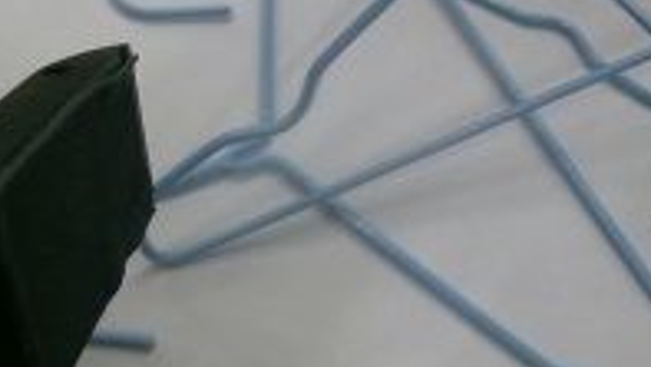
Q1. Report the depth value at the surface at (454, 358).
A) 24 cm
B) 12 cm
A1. A)

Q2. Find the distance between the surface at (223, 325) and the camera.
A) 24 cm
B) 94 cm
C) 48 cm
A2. A)

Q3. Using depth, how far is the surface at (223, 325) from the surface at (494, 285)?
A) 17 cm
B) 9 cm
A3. B)

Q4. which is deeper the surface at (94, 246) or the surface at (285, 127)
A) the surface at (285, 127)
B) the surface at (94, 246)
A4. A)

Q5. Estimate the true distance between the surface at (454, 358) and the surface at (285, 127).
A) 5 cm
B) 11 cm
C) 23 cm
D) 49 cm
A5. B)

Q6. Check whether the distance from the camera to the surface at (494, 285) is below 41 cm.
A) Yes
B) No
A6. A)

